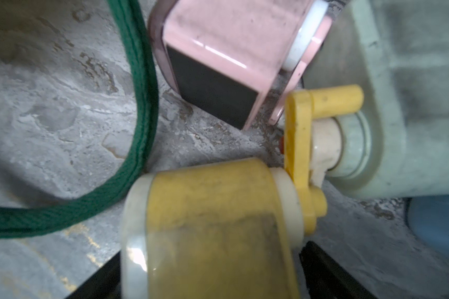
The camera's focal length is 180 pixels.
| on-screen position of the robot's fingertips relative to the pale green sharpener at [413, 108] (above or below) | Below. |
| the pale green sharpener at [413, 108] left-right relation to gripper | Right. |
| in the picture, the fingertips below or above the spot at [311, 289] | Above. |
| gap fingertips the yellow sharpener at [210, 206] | 0.044 metres. |
